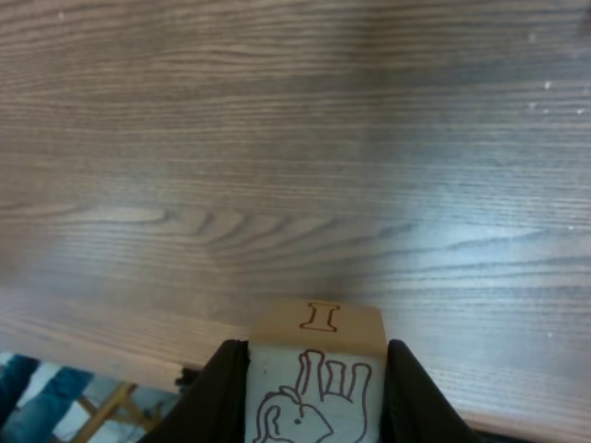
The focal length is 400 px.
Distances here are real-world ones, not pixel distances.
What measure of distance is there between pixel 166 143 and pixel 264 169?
0.234ft

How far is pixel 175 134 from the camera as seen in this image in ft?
0.871

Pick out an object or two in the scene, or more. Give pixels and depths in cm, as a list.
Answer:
- table (276, 147): 24.5 cm
- cube (314, 393): 8.4 cm

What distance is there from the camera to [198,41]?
22.3 centimetres

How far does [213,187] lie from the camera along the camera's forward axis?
0.918 ft

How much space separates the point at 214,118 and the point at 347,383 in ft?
0.661

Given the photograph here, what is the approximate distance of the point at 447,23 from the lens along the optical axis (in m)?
0.178

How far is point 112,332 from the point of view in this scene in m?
0.445

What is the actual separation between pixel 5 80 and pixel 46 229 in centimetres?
14.3

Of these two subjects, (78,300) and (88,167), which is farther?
(78,300)

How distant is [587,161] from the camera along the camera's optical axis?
0.624 ft

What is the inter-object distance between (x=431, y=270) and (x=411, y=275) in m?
0.014

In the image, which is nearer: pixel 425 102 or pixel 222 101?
pixel 425 102

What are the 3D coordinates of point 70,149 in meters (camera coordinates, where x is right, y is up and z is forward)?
(-0.171, 0.055, 0.307)

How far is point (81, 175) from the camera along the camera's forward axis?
31.9cm

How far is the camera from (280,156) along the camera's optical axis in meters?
0.248

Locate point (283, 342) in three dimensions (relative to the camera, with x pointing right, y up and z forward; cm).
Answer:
(-0.2, -2.6, 8.5)

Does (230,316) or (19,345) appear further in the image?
(19,345)
